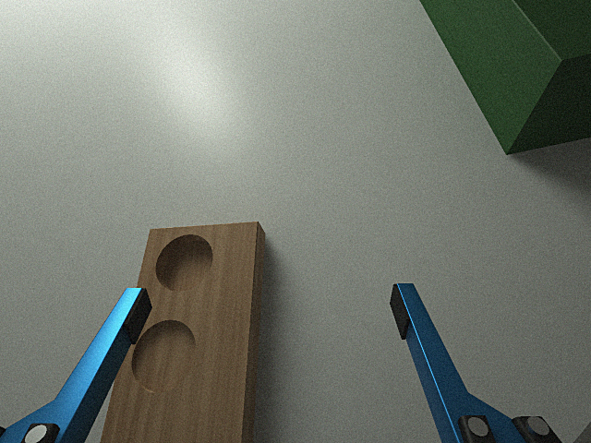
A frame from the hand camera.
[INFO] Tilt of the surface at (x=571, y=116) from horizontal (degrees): 90
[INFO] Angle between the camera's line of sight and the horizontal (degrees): 61
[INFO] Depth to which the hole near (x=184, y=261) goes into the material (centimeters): 0.8
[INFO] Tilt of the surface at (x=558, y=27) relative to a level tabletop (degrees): 0
